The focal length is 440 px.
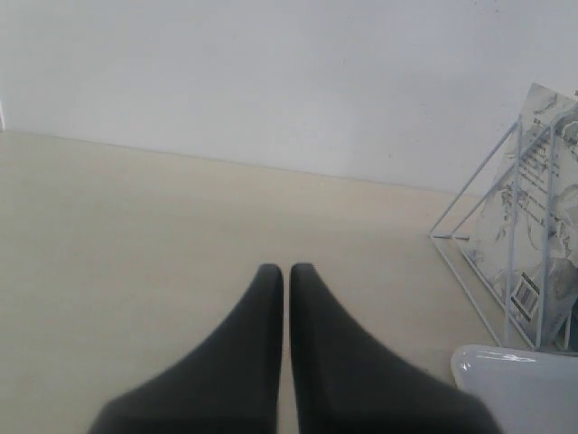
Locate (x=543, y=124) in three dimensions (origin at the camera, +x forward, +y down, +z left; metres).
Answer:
(0.435, -0.070, -0.248)

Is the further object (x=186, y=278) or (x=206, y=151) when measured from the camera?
(x=206, y=151)

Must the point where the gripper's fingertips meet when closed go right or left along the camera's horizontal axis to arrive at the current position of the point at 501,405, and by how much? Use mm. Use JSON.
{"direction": "right", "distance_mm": 165}

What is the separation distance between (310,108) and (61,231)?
14.57 inches

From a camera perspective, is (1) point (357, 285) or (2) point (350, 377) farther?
(1) point (357, 285)

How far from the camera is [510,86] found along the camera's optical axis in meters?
0.635

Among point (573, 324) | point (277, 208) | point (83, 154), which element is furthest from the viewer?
point (83, 154)

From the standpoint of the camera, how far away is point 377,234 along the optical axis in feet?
1.873

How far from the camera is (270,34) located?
0.608 meters

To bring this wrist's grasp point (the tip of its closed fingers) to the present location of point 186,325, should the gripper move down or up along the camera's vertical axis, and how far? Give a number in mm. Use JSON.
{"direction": "down", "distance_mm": 81}

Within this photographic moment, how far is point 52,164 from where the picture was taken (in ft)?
2.044

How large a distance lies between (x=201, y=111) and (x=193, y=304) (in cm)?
34.5

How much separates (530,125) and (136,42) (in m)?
0.507

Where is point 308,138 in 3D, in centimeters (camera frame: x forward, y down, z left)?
(68.5, -9.0, -3.3)

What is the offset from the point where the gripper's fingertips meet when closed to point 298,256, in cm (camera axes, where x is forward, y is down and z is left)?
(38.0, 3.5, -1.1)

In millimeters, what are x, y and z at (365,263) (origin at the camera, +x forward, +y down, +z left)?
(507, 76, -89)

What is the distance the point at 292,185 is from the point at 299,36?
0.209 m

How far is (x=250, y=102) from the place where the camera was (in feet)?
2.168

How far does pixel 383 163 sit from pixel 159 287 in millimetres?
412

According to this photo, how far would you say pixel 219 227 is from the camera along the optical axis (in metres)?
0.531

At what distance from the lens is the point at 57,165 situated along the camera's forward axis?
62.2 centimetres

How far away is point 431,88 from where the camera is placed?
641 millimetres

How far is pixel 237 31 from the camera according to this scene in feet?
1.993

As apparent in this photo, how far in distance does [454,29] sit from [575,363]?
422 millimetres

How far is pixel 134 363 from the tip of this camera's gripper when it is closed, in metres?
0.279

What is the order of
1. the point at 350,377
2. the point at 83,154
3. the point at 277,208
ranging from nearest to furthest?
1. the point at 350,377
2. the point at 277,208
3. the point at 83,154
